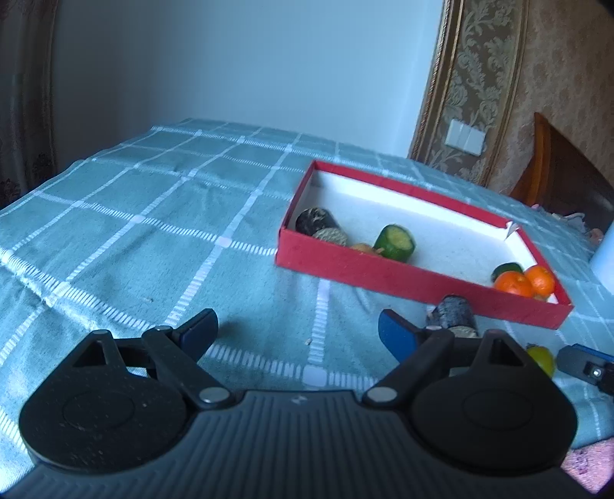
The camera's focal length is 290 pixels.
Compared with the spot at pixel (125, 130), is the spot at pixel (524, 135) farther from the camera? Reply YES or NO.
YES
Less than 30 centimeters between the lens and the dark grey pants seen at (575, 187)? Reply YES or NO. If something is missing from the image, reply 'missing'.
missing
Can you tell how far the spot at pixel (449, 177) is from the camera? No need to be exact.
60 centimeters
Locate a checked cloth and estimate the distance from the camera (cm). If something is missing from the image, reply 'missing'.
(134, 214), 24 centimeters
